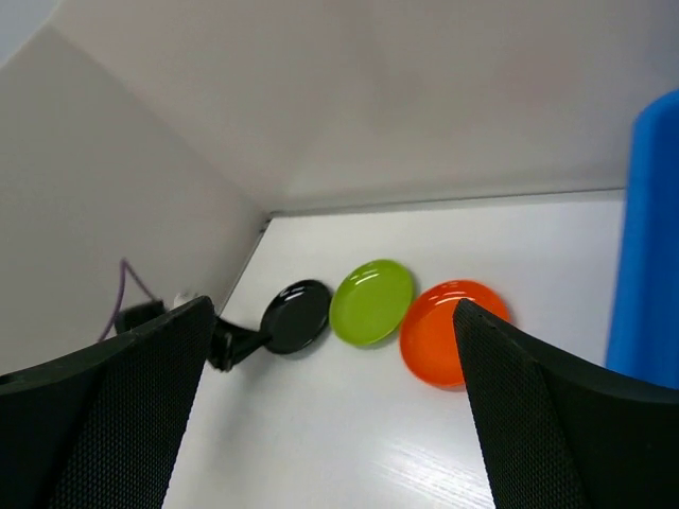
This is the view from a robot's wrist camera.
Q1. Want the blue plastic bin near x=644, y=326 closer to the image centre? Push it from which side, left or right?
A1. Right.

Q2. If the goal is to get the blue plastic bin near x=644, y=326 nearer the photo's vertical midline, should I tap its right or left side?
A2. Right.

